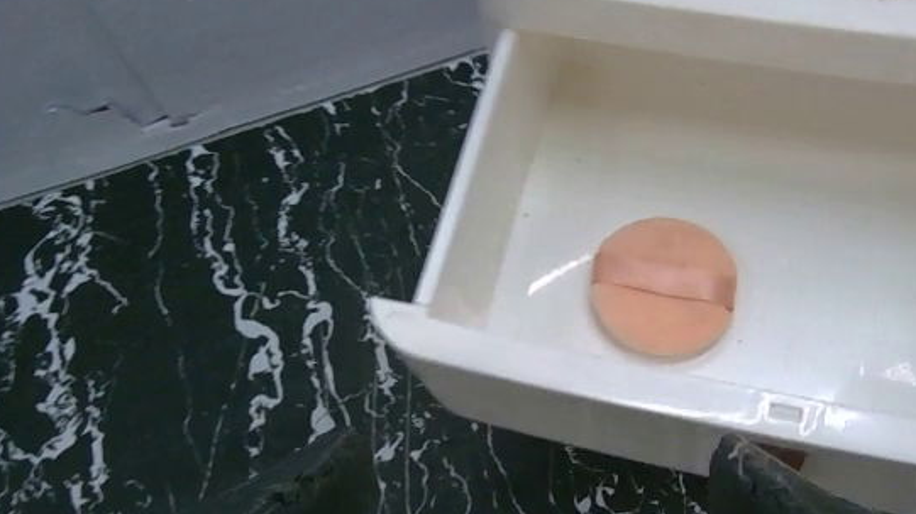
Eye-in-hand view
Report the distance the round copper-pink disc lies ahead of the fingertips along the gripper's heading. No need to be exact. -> roughly 0.13 metres
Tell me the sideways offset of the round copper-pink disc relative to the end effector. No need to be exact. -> right by 0.05 metres
